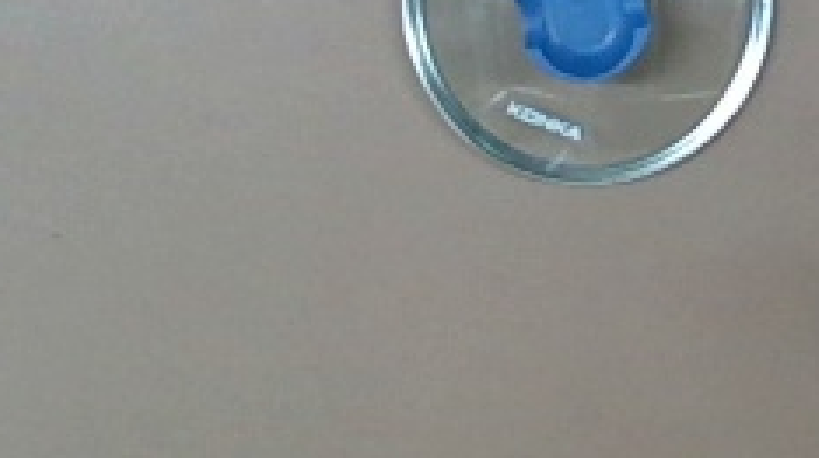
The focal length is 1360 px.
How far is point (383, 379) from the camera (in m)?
0.665
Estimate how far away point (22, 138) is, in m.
0.658
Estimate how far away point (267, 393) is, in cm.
66.8
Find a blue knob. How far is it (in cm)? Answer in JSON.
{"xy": [582, 1], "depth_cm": 58.4}
